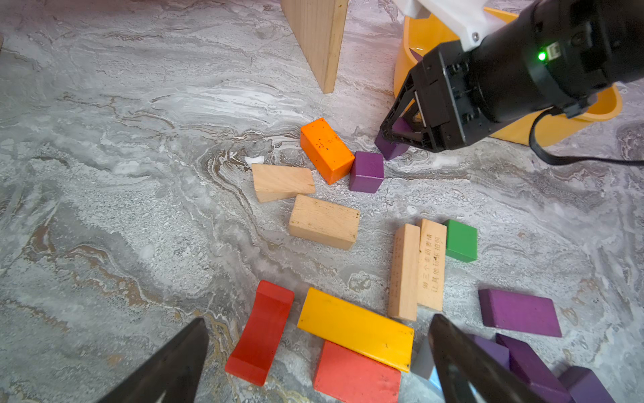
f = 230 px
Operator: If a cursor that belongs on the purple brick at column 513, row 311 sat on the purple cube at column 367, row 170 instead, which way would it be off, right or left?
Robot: left
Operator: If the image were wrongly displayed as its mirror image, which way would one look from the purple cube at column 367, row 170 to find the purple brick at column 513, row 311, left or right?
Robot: left
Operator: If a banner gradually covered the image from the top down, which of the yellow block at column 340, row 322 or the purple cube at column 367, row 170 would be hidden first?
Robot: the purple cube
